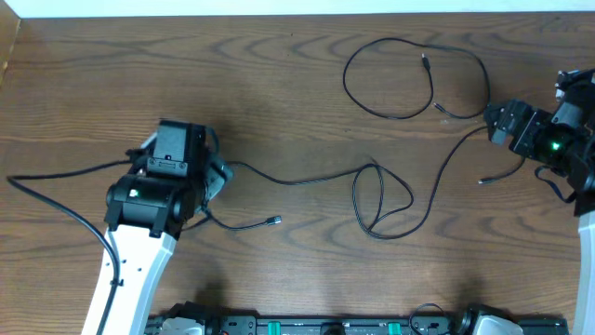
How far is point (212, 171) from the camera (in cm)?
64.5
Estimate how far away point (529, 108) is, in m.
0.586
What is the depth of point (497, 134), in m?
0.607
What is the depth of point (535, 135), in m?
0.585
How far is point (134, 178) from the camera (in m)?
0.478
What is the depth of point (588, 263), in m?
0.442
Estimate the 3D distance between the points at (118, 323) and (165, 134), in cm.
21.8
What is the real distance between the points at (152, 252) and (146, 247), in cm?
0.8
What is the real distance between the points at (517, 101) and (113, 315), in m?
0.562
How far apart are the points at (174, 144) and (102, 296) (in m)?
0.187
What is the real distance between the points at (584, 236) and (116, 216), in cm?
50.2
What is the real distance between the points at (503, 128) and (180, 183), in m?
0.444
